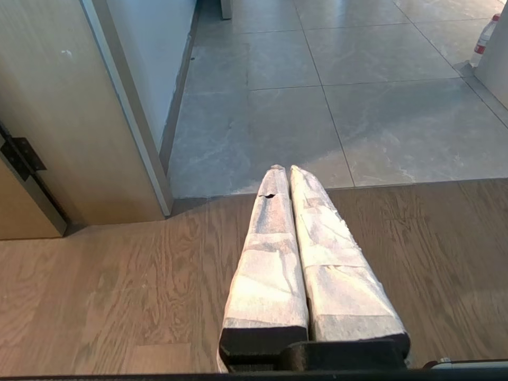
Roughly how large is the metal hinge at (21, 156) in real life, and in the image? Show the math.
True size ~ 9.6 cm
Endpoints: (8, 137), (32, 173)
Size in the image = sqrt((32 - 8)**2 + (173 - 137)**2) = 43 px
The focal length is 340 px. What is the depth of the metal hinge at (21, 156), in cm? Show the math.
Depth = focal length * true size / size in the image = 340 * 9.6 / 43 = 75.9 cm
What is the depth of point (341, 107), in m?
1.336
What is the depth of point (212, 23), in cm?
198.3
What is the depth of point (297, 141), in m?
1.204
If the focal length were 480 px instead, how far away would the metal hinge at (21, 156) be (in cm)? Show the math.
Depth = focal length * true size / size in the image = 480 * 9.6 / 43 = 107.2 cm
